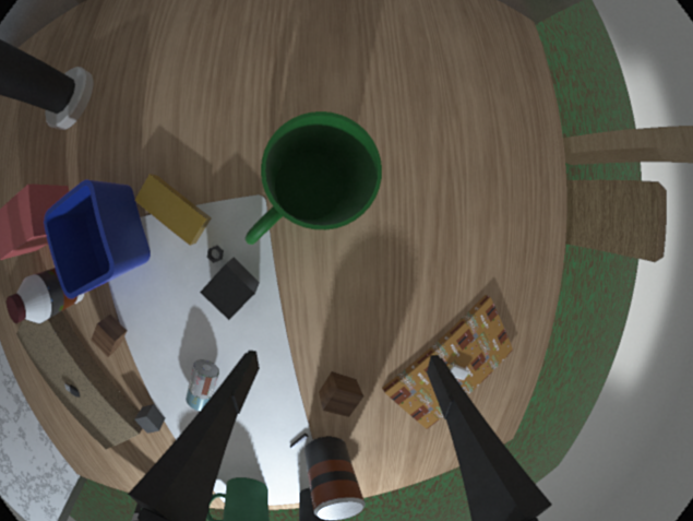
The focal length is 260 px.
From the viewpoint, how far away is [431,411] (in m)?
0.354

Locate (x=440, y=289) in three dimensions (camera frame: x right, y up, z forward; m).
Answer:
(0.123, -0.039, 0.326)

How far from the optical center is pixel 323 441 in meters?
0.316

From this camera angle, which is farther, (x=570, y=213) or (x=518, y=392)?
(x=570, y=213)

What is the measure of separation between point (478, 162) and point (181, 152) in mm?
368

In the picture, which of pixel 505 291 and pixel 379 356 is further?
pixel 505 291

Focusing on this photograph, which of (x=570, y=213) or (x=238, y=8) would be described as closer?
(x=238, y=8)

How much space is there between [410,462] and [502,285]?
1.238 ft

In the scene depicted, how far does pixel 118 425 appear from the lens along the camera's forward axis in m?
0.224

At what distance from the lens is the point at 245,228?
0.259m

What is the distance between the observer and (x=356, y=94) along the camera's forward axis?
25.8 centimetres

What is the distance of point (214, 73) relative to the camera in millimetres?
217

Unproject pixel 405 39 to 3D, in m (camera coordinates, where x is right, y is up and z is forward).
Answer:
(0.078, 0.293, 0.253)

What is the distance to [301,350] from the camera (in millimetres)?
299

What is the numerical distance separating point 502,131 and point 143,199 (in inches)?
18.57

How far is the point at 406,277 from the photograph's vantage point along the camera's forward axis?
12.26 inches

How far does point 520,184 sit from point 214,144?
420mm

